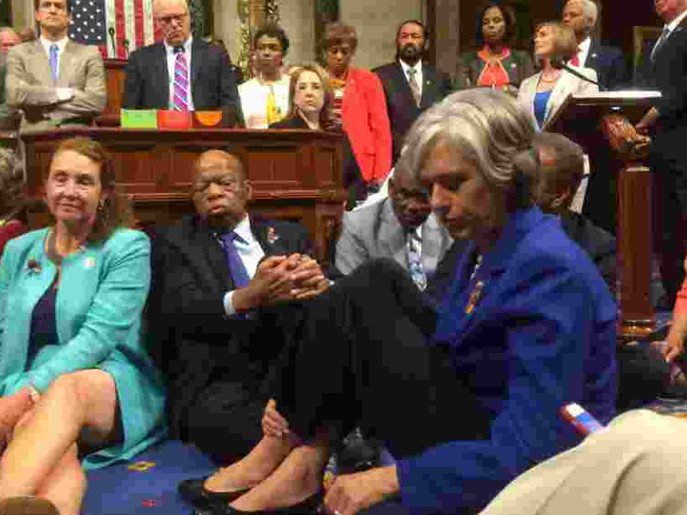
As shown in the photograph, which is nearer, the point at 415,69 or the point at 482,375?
the point at 482,375

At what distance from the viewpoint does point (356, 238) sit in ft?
9.61

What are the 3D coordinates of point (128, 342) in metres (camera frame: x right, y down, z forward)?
(-0.62, 0.24, 2.73)

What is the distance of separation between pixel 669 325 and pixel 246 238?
63.5 inches

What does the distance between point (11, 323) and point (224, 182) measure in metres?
0.76

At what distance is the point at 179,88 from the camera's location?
484 cm

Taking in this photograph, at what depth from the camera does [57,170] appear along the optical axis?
8.66ft

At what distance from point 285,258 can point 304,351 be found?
65 cm

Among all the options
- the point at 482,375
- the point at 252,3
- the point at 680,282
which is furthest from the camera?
the point at 252,3

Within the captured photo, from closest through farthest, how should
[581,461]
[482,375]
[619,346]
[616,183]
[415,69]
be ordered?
[581,461], [482,375], [619,346], [616,183], [415,69]

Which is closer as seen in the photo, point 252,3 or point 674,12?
point 674,12

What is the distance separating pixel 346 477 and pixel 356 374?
254 millimetres

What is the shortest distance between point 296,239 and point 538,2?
7.99 m

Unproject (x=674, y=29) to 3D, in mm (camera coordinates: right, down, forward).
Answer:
(1636, -1128, 4735)

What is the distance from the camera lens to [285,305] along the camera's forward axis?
8.56 feet

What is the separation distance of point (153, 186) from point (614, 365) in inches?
104

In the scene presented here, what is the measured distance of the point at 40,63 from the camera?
4.98 m

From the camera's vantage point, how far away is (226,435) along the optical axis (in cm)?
263

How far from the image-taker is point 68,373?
2.43m

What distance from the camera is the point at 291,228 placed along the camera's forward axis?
311 centimetres

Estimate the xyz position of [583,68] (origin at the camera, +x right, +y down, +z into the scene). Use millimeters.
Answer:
(1264, -1000, 5043)

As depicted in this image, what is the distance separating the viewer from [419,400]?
174cm

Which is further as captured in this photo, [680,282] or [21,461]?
[680,282]
